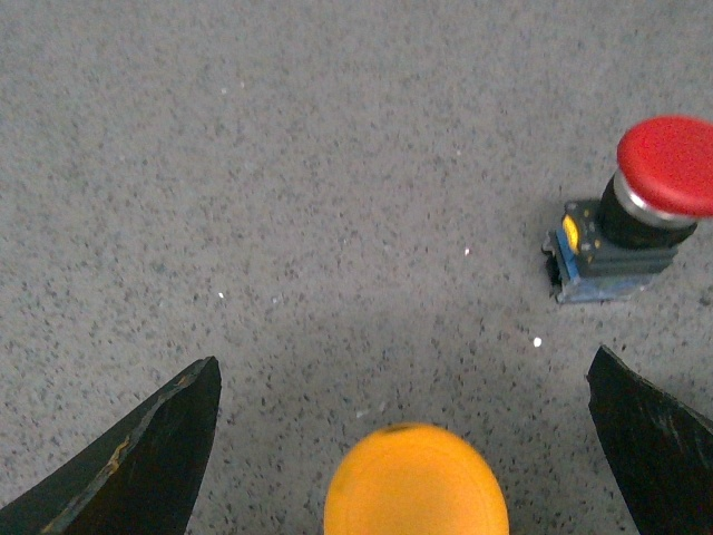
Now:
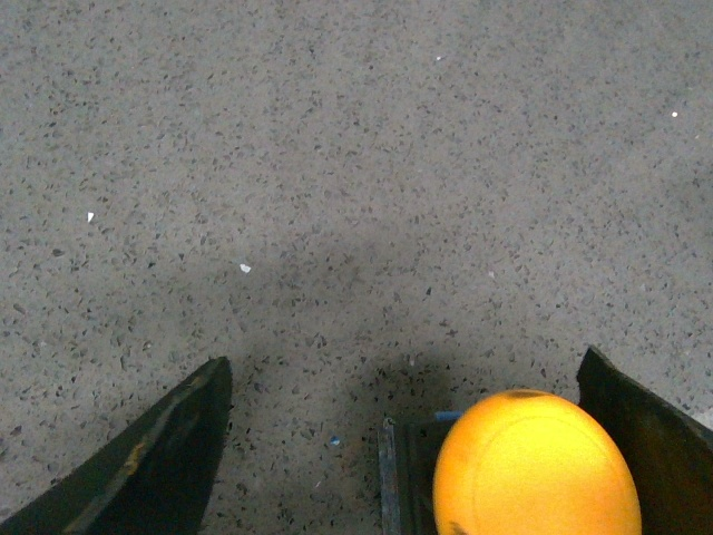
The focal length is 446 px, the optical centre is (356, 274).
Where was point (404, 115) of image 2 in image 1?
out of view
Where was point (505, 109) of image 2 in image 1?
out of view
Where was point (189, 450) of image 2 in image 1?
on the gripper
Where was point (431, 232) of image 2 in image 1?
out of view
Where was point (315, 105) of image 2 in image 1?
out of view
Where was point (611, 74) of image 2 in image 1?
out of view
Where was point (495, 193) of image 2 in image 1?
out of view
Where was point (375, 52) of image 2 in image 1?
out of view
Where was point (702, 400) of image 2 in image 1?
out of view
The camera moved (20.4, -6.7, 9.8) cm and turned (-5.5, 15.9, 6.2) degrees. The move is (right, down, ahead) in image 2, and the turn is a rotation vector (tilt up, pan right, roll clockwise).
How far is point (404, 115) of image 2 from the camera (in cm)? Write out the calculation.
Same point in image 1: out of view, so can't triangulate
Depth by eye ≈ 20.6 cm
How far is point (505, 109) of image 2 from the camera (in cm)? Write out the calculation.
Same point in image 1: out of view, so can't triangulate
Depth by eye ≈ 21.9 cm
